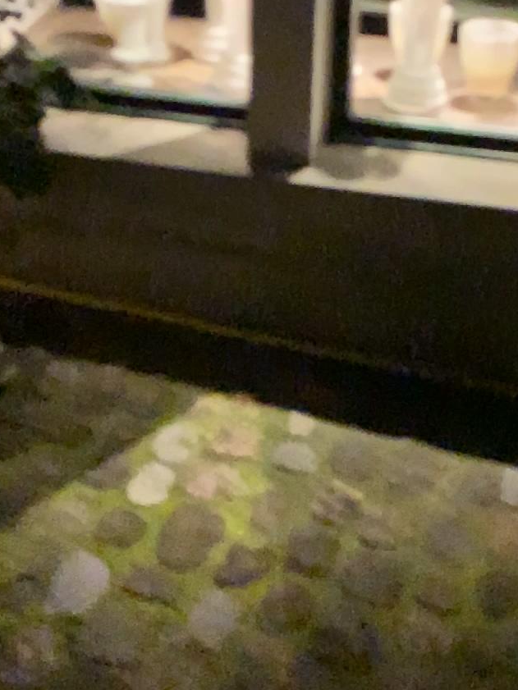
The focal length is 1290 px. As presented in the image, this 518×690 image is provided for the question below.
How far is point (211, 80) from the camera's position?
9.47 ft

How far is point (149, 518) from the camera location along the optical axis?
202cm

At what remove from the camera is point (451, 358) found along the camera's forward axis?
2390mm

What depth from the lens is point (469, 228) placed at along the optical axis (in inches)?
87.9

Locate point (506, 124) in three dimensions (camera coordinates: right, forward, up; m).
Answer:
(0.48, 2.43, 0.42)

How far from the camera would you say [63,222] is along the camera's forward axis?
2.48 meters

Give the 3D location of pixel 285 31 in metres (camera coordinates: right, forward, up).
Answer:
(0.05, 2.22, 0.55)

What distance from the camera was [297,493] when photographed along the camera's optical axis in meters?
2.11

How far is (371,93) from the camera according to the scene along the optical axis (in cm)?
236

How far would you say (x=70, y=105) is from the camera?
2190 mm

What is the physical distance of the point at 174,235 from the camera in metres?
2.42
